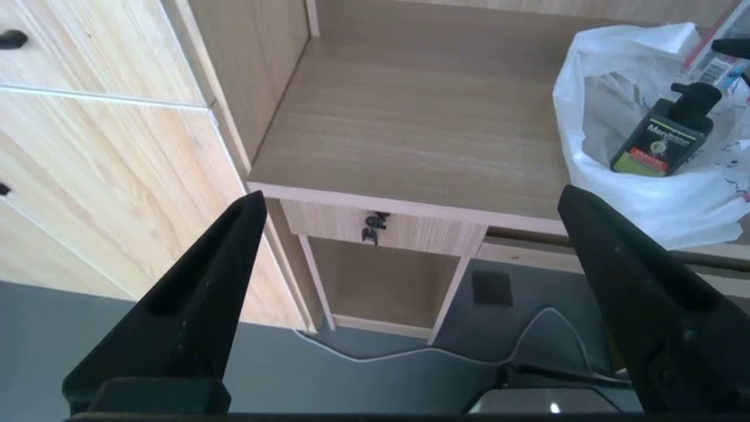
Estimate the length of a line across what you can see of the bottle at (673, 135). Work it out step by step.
True size ≈ 6.4 cm
Endpoints: (647, 115), (693, 151)
Size in the image = √((693 − 647)² + (151 − 115)²) = 58 px
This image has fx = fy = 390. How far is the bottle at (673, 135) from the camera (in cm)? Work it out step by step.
Distance from the camera = focal length × true size / size in the image = 390 × 6.4 / 58 = 43.0 cm
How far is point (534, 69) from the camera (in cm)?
62.8
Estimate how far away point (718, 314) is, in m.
0.08
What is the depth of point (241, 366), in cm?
106.7
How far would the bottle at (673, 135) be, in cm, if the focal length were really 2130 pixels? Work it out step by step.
Distance from the camera = focal length × true size / size in the image = 2130 × 6.4 / 58 = 235.0 cm
